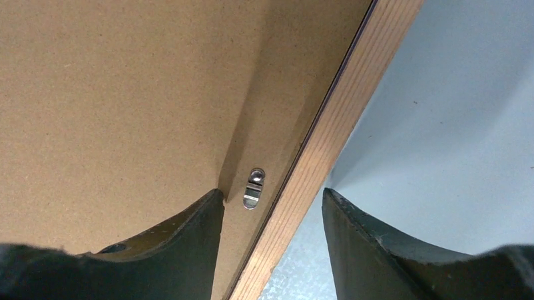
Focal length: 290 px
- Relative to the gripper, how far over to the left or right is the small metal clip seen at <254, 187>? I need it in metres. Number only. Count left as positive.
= +0.009
